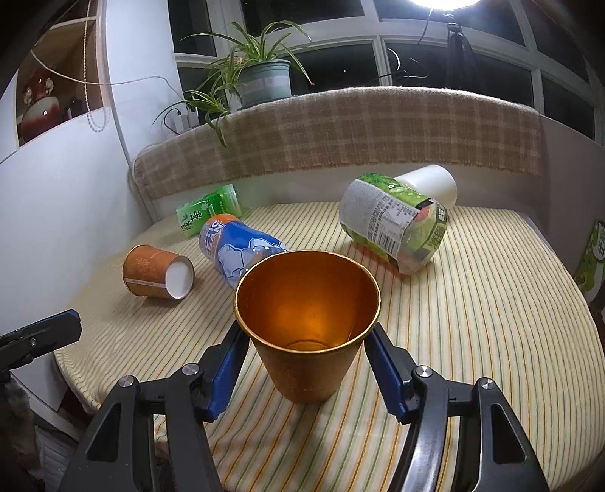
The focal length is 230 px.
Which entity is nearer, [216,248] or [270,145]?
[216,248]

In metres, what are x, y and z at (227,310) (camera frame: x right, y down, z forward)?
(-0.080, 0.050, 0.230)

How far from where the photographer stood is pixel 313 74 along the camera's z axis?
858 mm

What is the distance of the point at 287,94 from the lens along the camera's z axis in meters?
0.449

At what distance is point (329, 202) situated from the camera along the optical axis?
15.77 inches

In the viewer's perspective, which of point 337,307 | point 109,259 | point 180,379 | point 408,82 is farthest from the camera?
point 408,82

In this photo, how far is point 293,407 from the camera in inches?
5.55

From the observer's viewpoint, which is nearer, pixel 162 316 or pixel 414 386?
pixel 414 386

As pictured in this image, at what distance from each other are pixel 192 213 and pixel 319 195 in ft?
0.769

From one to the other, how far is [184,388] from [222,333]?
0.150m

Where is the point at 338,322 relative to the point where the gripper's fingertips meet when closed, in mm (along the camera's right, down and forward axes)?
(20, 1, 14)

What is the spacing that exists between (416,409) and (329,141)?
1.252ft

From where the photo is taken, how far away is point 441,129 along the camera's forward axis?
0.279 metres

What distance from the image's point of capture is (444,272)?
0.706ft

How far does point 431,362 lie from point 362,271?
0.325 feet

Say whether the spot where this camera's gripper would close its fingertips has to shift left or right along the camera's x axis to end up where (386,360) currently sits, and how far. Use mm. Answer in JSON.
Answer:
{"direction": "right", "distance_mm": 33}

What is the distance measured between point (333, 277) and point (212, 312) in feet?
0.517

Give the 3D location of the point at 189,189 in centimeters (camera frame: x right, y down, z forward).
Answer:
(-27.2, -17.3, 48.4)

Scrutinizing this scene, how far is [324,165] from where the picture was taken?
0.379m

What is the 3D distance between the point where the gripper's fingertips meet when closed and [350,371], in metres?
0.062

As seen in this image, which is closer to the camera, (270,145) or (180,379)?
(180,379)

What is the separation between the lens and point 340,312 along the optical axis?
0.459 feet

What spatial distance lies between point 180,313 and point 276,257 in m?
0.177

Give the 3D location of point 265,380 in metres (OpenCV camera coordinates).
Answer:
(-0.030, 0.092, 0.162)

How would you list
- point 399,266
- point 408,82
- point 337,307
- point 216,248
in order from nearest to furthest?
point 337,307
point 399,266
point 216,248
point 408,82

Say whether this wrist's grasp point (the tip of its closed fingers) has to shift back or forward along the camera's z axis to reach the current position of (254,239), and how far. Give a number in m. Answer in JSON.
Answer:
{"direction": "forward", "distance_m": 0.077}

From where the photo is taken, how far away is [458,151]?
11.45 inches
